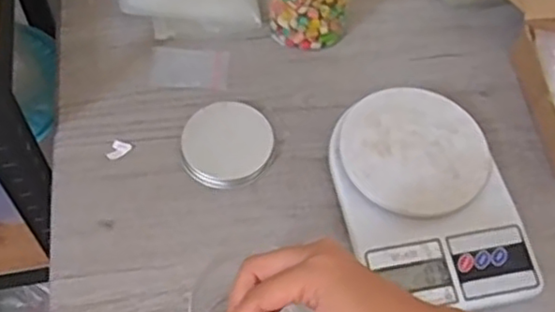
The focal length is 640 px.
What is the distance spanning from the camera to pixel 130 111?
0.644m

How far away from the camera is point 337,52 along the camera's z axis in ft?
2.320

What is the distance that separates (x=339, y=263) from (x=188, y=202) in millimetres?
290

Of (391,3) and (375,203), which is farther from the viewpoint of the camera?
(391,3)

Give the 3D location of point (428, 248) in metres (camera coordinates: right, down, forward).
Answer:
(0.130, 0.079, 0.559)

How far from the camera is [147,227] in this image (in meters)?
0.579

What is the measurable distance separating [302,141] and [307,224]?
0.088m

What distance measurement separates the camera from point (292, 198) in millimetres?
603

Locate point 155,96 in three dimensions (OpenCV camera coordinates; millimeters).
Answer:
(-125, -62, 654)

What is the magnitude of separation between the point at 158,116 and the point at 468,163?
0.985 ft

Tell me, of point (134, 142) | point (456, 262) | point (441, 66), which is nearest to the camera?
point (456, 262)

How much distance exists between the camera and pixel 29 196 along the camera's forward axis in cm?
68.4

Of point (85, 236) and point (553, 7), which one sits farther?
point (553, 7)

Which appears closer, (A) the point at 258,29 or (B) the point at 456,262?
(B) the point at 456,262

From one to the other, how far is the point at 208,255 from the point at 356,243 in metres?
0.129

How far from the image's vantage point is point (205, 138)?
0.614 m

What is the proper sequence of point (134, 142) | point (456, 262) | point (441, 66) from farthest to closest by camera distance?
point (441, 66) > point (134, 142) > point (456, 262)

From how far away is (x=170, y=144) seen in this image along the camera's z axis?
24.60 inches

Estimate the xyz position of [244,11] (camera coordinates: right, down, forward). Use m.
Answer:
(-0.037, -0.162, 0.714)

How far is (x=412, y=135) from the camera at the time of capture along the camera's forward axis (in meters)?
0.598

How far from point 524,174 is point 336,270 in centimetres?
35.9

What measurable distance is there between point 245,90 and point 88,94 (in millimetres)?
163

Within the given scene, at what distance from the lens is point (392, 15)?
0.742 meters
